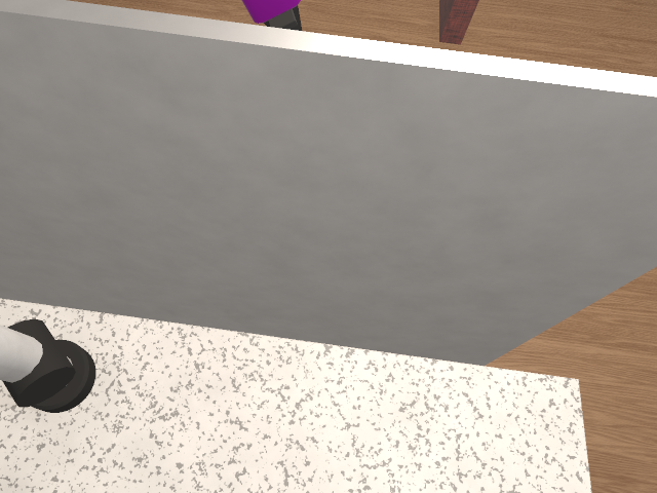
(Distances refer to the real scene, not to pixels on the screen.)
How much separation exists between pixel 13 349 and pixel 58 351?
0.235ft

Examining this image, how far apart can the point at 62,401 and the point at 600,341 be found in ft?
4.978

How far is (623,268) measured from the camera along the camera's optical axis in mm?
617

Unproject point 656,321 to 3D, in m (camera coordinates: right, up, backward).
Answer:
(1.023, -0.235, -1.619)

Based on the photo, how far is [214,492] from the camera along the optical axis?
596 millimetres

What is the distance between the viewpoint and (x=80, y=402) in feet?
2.026

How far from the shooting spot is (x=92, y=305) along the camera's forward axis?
3.281 ft

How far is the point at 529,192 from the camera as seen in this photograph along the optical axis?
495 mm

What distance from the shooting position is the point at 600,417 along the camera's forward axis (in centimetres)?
146.8

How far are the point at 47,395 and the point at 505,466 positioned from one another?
1.862 feet

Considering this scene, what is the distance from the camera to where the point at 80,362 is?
61.2 centimetres

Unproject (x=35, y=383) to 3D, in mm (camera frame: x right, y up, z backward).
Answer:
(-315, -147, -515)

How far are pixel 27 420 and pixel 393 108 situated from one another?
1.912 ft

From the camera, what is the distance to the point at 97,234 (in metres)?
0.686

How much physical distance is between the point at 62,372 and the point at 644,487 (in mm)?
1522

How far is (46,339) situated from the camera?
21.52 inches

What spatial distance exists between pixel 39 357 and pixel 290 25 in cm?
43.1

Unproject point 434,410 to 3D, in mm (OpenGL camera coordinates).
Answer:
(140, -217, -668)
